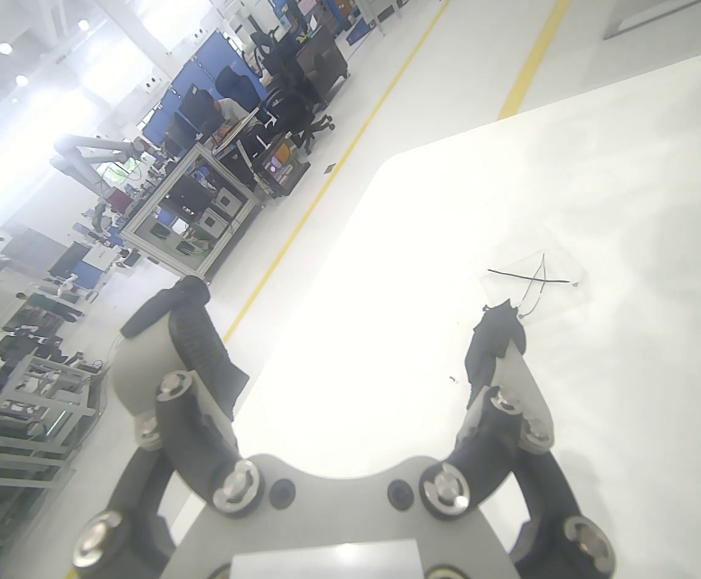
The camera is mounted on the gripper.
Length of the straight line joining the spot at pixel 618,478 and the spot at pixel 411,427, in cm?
The distance is about 18.4 centimeters.
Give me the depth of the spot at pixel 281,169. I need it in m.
Around 3.084 meters.
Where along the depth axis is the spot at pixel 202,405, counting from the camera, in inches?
3.0 inches from the camera.
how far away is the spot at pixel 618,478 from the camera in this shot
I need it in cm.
Around 22.4 centimeters.
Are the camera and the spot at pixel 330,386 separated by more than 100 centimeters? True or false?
False.
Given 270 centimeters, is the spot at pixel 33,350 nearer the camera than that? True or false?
False.
